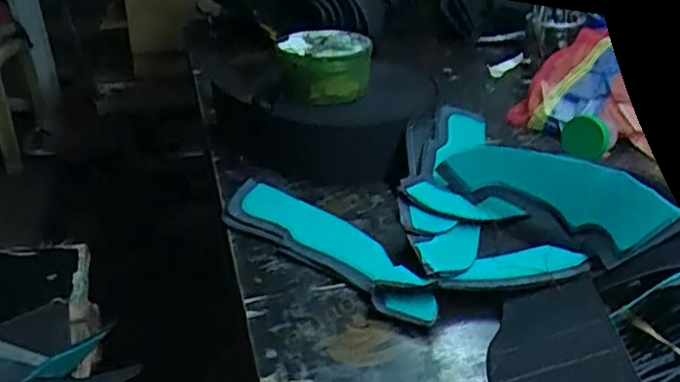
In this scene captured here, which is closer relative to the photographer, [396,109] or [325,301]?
[325,301]

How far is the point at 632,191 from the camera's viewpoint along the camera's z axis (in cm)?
46.2

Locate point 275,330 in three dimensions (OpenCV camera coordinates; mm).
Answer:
(-48, 104, 477)

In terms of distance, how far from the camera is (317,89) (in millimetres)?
627

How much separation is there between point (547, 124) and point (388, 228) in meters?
0.270

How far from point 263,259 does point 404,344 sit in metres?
0.151

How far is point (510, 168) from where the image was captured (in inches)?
21.86

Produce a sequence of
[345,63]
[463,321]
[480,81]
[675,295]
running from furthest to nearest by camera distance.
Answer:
[480,81] > [345,63] > [463,321] > [675,295]

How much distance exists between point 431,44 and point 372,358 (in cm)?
68.7

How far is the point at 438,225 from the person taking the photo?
546 mm

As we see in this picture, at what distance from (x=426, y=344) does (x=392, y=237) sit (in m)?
0.136

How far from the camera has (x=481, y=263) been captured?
1.705ft

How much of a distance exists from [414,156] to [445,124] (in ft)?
0.255

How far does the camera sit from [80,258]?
95.6 centimetres

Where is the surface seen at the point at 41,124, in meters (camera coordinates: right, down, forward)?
(-1.132, -0.253, 2.442)

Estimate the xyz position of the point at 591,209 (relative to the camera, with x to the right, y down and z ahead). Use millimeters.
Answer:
(194, 14, 495)

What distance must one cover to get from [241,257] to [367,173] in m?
0.159

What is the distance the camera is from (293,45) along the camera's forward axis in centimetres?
63.7

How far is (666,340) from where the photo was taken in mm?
288

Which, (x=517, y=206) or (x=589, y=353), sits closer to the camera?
(x=589, y=353)

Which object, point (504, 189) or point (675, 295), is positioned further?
point (504, 189)

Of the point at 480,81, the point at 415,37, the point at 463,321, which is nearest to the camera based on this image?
the point at 463,321

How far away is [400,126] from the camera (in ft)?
2.074
